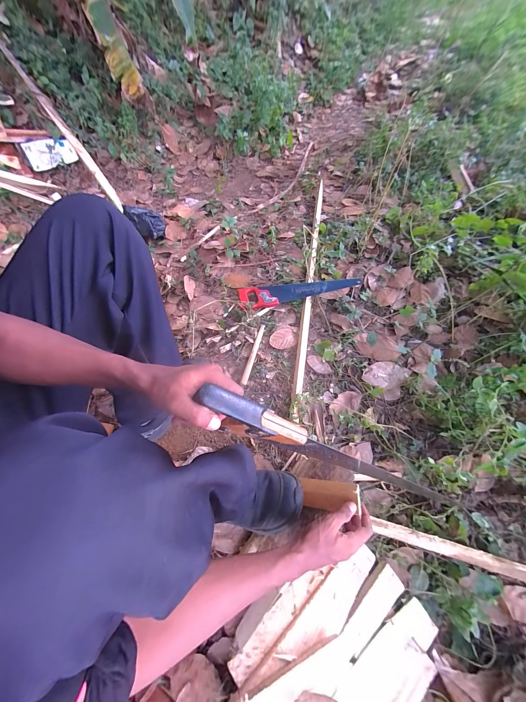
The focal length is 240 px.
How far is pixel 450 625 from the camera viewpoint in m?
0.46

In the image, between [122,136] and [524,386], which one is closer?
[524,386]

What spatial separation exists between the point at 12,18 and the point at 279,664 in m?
2.32

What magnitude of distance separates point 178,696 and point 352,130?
2390 millimetres

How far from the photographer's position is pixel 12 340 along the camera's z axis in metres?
0.29

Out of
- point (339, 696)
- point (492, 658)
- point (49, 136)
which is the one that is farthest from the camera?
point (49, 136)

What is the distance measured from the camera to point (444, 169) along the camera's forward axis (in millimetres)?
1119

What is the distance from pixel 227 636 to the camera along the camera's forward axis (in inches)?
17.49

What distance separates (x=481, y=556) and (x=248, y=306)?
2.604ft

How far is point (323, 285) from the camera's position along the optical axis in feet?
2.57

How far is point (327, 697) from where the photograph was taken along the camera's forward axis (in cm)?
37.6

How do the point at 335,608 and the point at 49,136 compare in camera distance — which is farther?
the point at 49,136

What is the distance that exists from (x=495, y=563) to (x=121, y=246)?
90.3cm

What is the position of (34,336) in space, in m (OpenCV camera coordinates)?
(-0.289, -0.018, 0.300)

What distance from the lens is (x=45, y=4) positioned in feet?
4.07

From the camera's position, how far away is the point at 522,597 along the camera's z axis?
17.47 inches

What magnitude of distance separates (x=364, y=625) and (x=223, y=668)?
0.27 m

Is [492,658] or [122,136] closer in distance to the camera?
[492,658]

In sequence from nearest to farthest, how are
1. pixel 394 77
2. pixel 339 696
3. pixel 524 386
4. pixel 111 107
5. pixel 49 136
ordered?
pixel 339 696 < pixel 524 386 < pixel 49 136 < pixel 111 107 < pixel 394 77

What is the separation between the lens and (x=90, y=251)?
1.241 feet

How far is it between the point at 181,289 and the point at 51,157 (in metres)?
0.92

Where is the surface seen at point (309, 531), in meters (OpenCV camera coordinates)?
(0.072, 0.276, 0.363)

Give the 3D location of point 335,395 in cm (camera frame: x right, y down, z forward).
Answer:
(20.0, 12.3, 64.9)
